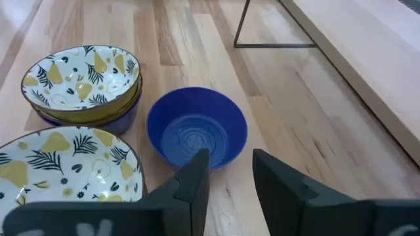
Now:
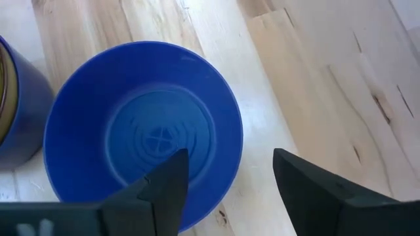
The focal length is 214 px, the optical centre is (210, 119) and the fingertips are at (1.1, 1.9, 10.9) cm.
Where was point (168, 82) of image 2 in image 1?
[204, 113]
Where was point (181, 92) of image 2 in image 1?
[210, 120]
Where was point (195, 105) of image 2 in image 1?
[217, 127]
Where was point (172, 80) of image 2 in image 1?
[208, 111]
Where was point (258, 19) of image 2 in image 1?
[253, 97]
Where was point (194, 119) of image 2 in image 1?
[215, 135]
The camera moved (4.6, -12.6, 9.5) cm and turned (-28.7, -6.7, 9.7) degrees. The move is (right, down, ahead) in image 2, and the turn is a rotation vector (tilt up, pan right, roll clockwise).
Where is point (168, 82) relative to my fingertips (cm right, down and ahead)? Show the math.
In image 1: (204, 113)
Lens distortion: small
Corrected for the turn = (204, 113) rotated by (28.7, 6.7, -9.7) degrees = (219, -7)
Parallax in y = -7 - 82 = -89 px
Pixels from centre = -7 - 119 = -126 px
Depth = (focal length × move down - pixels from centre × move ahead) / parallax = (214 × (-12.6) - (-126) × 9.5) / (-89) = (-2696.4 - (-1197)) / (-89) = -1499.4 / (-89) = 16.8 cm
Right of the camera = (x - centre x) × depth / focal length = (168 - 210) × 16.8 / 214 = -3.3 cm
Down from the camera = (y - centre y) × depth / focal length = (82 - 119) × 16.8 / 214 = -2.9 cm
From the fingertips = (right, down, depth) - fingertips = (-3.3, -2.9, 16.8) - (1.1, 1.9, 10.9) = (-4.4, -4.8, 5.9) cm
Is that point where the fingertips would close? no
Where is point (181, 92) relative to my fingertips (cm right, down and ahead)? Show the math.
In image 1: (210, 120)
Lens distortion: small
Corrected for the turn = (210, 120) rotated by (28.7, 6.7, -9.7) degrees = (227, 1)
Parallax in y = 1 - 92 = -91 px
Pixels from centre = 1 - 119 = -118 px
Depth = (focal length × move down - pixels from centre × move ahead) / parallax = (214 × (-12.6) - (-118) × 9.5) / (-91) = (-2696.4 - (-1121)) / (-91) = -1575.4 / (-91) = 17.3 cm
Right of the camera = (x - centre x) × depth / focal length = (181 - 210) × 17.3 / 214 = -2.3 cm
Down from the camera = (y - centre y) × depth / focal length = (92 - 119) × 17.3 / 214 = -2.2 cm
From the fingertips = (right, down, depth) - fingertips = (-2.3, -2.2, 17.3) - (1.1, 1.9, 10.9) = (-3.4, -4.1, 6.4) cm
Is that point where the fingertips would close? no
